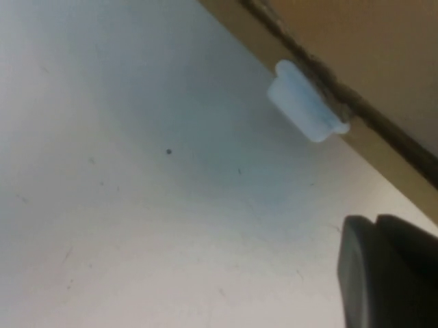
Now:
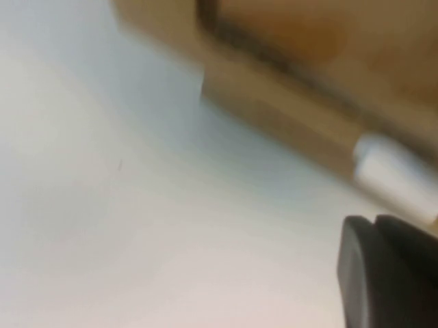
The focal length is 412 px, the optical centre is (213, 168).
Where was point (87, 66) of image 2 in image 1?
out of view
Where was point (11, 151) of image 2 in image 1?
out of view
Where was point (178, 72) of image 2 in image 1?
out of view
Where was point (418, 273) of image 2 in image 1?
on the gripper
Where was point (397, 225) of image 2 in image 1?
on the gripper
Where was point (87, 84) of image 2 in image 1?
out of view
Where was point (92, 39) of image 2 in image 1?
out of view
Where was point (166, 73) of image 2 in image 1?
out of view
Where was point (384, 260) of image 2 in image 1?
on the gripper
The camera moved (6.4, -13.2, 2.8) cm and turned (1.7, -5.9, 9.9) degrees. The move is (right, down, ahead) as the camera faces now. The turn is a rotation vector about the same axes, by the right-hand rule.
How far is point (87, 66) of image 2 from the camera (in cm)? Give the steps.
Same point in image 1: out of view, so can't triangulate
Estimated depth: about 40.5 cm
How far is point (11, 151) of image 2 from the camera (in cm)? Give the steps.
Same point in image 1: out of view, so can't triangulate
Estimated depth: about 34.7 cm
